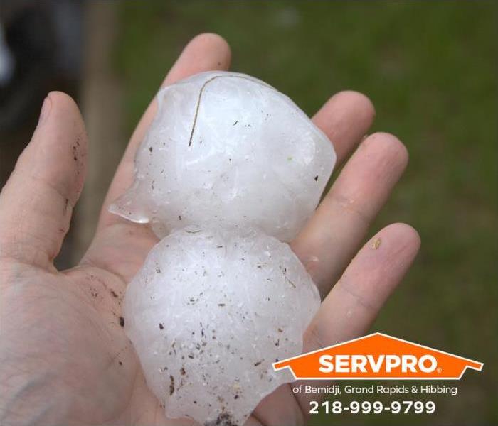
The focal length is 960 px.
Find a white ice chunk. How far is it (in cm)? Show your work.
Position in the image: (228, 158)
Edges: (136, 162), (333, 152)
Apparent span = √((333 - 136)² + (162 - 152)²) = 197 px
Actual span ≈ 5.8 cm
Distance = focal length · actual span / apparent span = 960 · 5.8 / 197 = 28.3 cm
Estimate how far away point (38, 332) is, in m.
0.248
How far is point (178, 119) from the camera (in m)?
0.288
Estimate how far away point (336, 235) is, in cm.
29.5
